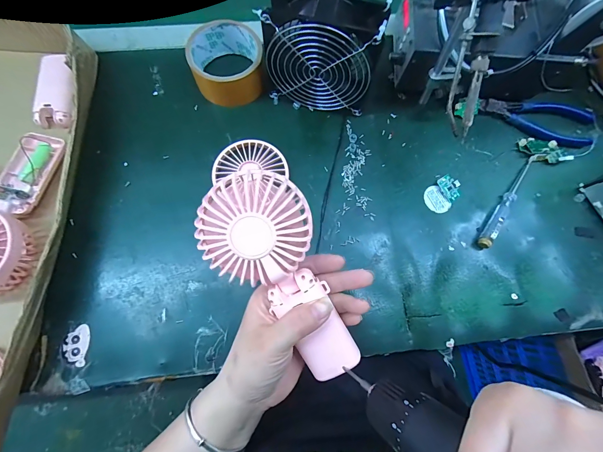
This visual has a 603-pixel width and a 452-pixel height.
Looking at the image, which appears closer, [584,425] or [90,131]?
[584,425]

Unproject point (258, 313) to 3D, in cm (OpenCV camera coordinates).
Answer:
(-3.5, 7.3, 24.4)

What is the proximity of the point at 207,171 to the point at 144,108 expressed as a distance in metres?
0.12

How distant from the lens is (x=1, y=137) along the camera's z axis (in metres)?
0.40

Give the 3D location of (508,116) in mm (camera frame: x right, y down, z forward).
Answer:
(263, -139, 374)

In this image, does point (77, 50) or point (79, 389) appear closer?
point (79, 389)

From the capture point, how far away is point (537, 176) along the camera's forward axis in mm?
360

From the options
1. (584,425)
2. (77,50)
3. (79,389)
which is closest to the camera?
(584,425)

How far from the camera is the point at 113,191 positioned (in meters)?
0.34

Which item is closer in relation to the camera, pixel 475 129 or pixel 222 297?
pixel 222 297

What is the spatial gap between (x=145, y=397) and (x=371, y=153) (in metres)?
0.99

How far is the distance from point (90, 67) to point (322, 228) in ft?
1.13

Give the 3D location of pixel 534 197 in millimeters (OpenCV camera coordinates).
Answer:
(282, -34, 357)

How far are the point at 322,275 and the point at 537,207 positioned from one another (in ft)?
0.96

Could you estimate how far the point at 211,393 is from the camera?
0.26 metres

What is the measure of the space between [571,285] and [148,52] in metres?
0.59

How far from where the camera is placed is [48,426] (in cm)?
86.1

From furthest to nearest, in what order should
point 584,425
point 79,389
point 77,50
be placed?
point 77,50 > point 79,389 > point 584,425

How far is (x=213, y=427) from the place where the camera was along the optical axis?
0.801 ft

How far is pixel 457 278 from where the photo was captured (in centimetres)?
33.2

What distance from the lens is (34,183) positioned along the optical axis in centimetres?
32.2

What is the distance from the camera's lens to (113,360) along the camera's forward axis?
301 millimetres

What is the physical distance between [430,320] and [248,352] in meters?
0.20
